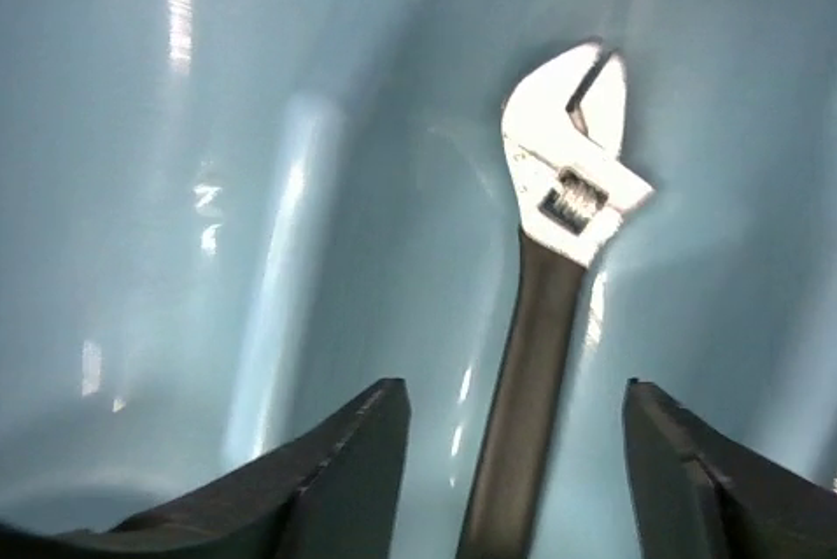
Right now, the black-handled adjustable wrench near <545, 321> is 2.8 inches from the gripper tips.
